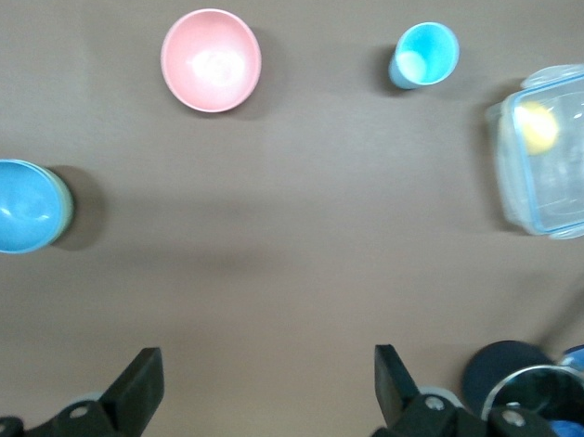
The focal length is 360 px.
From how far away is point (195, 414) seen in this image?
637mm

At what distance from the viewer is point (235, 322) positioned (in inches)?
23.93

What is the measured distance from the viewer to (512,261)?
583 mm

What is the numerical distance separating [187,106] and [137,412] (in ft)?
1.655

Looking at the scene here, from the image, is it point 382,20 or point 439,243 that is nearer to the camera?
point 382,20

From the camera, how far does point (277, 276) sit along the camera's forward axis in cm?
59.4

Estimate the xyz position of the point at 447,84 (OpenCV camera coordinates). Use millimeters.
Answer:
(237, -203, 542)

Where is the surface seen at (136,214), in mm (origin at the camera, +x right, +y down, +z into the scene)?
(-253, -6, 582)

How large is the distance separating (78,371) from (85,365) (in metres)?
0.019

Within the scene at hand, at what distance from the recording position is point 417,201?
571 millimetres

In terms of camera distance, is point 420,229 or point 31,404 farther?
point 31,404

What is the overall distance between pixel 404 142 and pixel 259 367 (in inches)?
17.60

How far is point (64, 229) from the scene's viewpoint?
56.2 centimetres

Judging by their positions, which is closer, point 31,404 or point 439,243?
point 439,243

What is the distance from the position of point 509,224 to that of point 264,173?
1.320 feet

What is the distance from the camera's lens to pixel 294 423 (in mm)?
636

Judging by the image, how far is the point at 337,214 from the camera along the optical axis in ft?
1.888

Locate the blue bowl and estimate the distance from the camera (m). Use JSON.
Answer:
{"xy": [22, 205], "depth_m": 0.562}
